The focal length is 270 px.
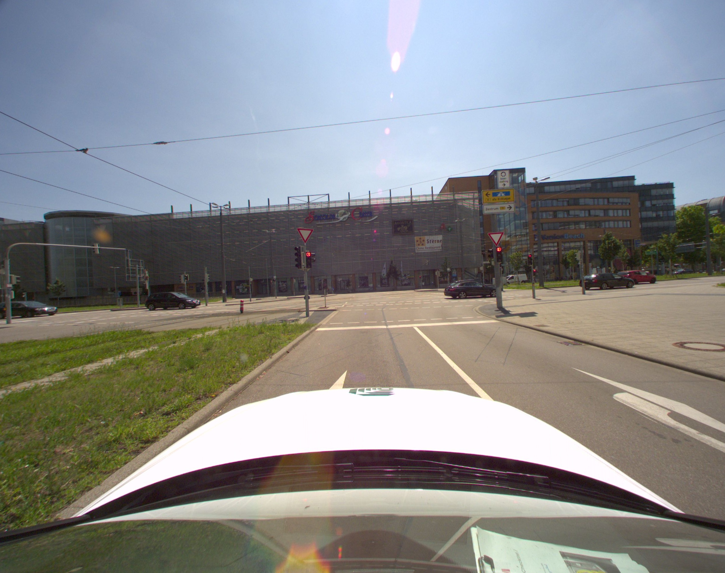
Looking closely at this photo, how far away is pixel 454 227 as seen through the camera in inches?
2680

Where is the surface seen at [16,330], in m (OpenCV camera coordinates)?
(-17.19, 2.22, 13.27)

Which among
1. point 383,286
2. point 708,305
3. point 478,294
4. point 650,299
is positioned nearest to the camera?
point 708,305

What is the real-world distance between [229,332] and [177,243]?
8094 cm

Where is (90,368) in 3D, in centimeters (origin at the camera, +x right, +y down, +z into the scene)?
(-540, 161, 528)

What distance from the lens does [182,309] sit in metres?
24.3

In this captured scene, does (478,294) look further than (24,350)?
Yes

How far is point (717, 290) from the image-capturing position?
14663mm

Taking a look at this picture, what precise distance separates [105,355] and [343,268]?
63409mm

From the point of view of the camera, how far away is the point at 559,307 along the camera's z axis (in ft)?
39.5

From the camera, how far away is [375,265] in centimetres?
6904

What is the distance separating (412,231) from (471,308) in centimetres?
5515

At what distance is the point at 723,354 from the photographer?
4707 mm

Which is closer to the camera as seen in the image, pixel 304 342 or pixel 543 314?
pixel 304 342

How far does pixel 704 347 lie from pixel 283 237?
72193mm

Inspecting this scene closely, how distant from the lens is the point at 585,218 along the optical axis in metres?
73.4

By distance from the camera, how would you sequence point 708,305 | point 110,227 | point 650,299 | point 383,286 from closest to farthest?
point 708,305 < point 650,299 < point 383,286 < point 110,227

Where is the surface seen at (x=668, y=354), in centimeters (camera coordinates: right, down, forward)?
(545, 125, 492)

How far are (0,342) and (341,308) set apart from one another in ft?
46.8

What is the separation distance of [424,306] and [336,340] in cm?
1041

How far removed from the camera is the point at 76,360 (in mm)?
6092

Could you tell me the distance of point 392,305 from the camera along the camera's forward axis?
1821cm

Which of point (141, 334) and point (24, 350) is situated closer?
point (24, 350)
